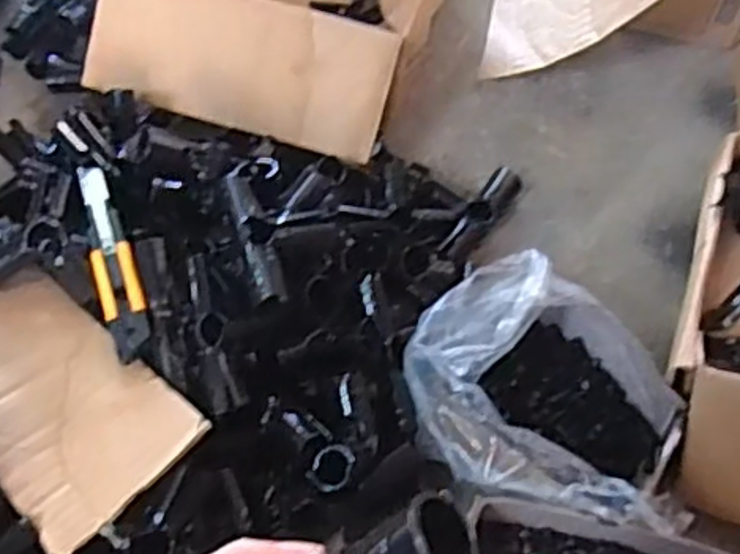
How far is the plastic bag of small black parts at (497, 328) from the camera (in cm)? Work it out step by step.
Endpoints: (412, 396), (677, 396)
Actual size ≈ 22.5 cm
Size in pixels = 677 − 412 = 265 px
Focal length ≈ 890 px
Depth = focal length × actual size / size in pixels = 890 × 22.5 / 265 = 75.6 cm
